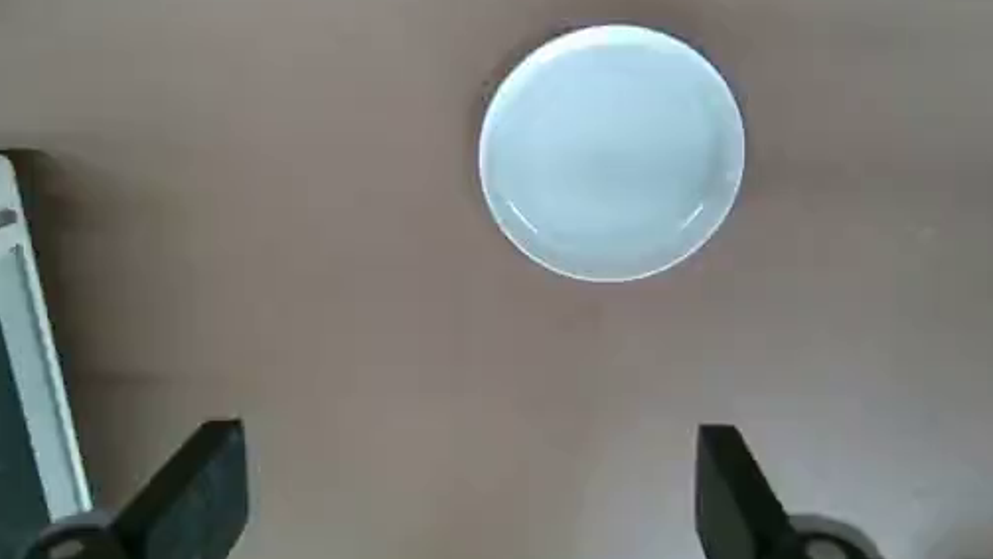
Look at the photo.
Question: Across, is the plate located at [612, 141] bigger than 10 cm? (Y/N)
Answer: Y

